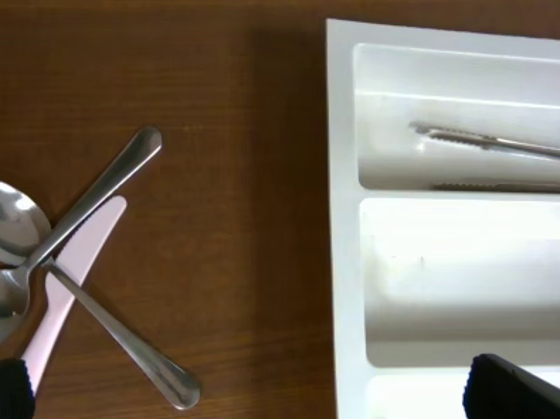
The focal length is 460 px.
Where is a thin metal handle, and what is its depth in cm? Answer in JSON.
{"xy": [176, 385], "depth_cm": 28.3}
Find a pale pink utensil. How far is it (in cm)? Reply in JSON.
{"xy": [78, 254], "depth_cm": 29.1}
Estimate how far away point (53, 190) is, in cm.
30.2
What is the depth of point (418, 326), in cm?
30.8
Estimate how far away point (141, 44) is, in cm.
33.2
